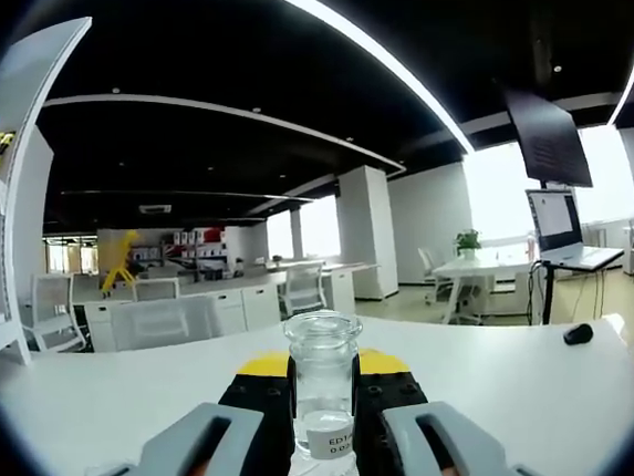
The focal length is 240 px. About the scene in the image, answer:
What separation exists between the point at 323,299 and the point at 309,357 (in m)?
2.653

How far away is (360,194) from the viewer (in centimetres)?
434.3

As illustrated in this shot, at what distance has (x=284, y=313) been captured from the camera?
8.207ft

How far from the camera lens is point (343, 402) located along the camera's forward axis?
0.289 ft

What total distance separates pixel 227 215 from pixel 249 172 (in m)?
1.871

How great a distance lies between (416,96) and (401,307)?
2955 mm

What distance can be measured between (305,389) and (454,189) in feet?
16.873

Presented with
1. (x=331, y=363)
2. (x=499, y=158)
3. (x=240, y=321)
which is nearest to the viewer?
(x=331, y=363)

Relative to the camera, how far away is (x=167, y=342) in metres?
0.694

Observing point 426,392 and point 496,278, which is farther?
point 496,278

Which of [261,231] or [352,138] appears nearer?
[352,138]

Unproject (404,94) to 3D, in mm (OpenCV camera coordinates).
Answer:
(1127, -1864, 2478)

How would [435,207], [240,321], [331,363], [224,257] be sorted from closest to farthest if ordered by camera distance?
1. [331,363]
2. [240,321]
3. [435,207]
4. [224,257]

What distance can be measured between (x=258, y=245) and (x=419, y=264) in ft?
12.882

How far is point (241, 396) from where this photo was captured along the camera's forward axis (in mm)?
66

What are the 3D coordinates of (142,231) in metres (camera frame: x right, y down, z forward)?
(-4.417, -0.138, 4.704)

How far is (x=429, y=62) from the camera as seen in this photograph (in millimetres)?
1855

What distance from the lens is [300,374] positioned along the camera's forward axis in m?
0.091

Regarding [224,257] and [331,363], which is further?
[224,257]

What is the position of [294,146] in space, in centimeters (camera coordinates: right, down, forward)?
(-37.1, -150.4, 365.3)

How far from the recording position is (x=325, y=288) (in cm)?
291.7

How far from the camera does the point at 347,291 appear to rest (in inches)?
120.66

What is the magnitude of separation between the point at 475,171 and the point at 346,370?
511.8cm
